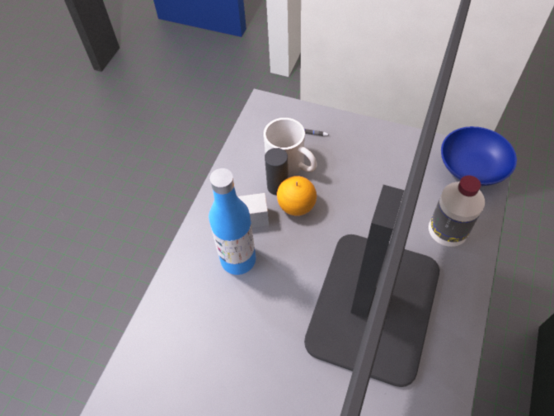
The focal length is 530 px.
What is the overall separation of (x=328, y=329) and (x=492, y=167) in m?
0.437

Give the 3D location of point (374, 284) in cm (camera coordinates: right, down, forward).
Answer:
(13.1, 10.2, 70.7)

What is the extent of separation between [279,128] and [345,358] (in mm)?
419

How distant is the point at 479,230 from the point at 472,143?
0.183 m

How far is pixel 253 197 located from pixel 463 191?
334 mm

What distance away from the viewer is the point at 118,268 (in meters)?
1.650

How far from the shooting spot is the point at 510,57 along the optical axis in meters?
1.214

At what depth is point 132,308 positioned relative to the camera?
1577 mm

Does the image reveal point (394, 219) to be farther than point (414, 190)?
Yes

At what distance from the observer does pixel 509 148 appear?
951mm

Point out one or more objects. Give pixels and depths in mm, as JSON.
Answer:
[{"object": "cylinder", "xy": [275, 168], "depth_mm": 881}, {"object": "bottle", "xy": [231, 225], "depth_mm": 743}, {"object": "bowl", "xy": [478, 154], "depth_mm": 978}]

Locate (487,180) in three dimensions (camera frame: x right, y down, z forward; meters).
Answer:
(0.375, -0.049, 0.942)

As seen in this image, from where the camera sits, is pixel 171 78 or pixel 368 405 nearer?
pixel 368 405

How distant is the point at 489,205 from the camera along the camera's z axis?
922mm

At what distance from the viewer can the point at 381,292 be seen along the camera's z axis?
35.2 centimetres

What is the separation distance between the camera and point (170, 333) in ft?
2.676

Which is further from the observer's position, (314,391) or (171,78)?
(171,78)

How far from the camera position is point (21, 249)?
66.84 inches
